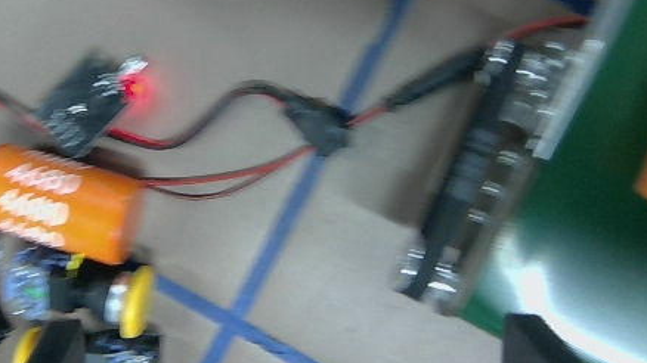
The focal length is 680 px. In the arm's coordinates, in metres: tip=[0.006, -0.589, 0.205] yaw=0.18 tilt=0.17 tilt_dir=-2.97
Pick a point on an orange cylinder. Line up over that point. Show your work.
Orange cylinder: at (61, 202)
Spot straight below the gripper: (326, 151)
Offset right in the picture ≈ -0.132 m
Offset up in the picture ≈ -0.020 m
Picture right, in the arm's axes = (cos(yaw), sin(yaw)) = (cos(0.18), sin(0.18)) = (0.984, 0.179)
Picture up, in the arm's axes = (-sin(yaw), cos(yaw)) = (-0.179, 0.984)
Move = offset right * picture right + offset up * picture up = -0.132 * (0.984, 0.179) + (-0.020) * (-0.179, 0.984) = (-0.126, -0.043) m
New position = tip + move = (0.006, -0.589) + (-0.126, -0.043) = (-0.120, -0.632) m
Distance to move = sqrt((-0.126)^2 + (-0.043)^2) = 0.133 m
Lined up to begin with (within 0.02 m)? 0.133 >= 0.02, so no
